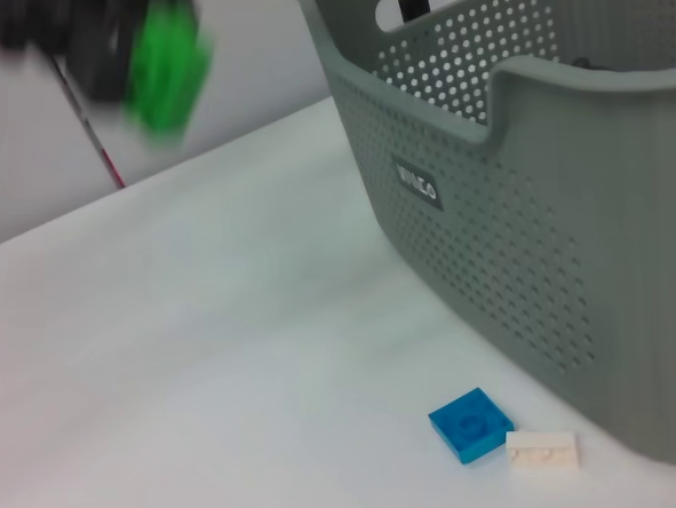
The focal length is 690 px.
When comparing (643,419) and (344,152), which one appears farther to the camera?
(344,152)

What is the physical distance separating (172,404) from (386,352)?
0.144 metres

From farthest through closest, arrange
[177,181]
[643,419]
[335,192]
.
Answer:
[177,181], [335,192], [643,419]

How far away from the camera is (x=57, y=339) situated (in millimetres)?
561

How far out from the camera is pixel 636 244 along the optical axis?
0.773ft

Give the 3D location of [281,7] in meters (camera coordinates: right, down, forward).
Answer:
(-0.061, -0.269, 0.760)

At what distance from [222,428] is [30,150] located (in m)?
0.458

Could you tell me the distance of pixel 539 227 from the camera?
0.916ft

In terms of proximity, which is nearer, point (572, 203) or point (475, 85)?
point (572, 203)

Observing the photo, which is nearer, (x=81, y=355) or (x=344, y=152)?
(x=81, y=355)

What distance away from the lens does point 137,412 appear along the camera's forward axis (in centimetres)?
45.6

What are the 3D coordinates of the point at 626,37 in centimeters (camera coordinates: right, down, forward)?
(22.0, -16.6, 53.3)

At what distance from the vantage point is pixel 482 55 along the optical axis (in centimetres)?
54.7

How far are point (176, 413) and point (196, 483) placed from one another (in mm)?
63

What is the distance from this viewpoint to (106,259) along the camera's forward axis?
64.7cm

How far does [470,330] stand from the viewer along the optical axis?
419 millimetres

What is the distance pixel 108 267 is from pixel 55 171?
0.183 meters

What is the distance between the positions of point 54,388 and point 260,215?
0.725ft

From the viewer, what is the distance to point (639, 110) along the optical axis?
20.2 cm

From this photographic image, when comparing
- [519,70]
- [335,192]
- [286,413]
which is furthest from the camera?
[335,192]

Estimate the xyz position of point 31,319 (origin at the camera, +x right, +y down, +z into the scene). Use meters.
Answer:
(-0.262, 0.056, 0.600)

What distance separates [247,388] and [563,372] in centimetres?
20.1

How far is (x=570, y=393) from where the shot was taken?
1.097 ft
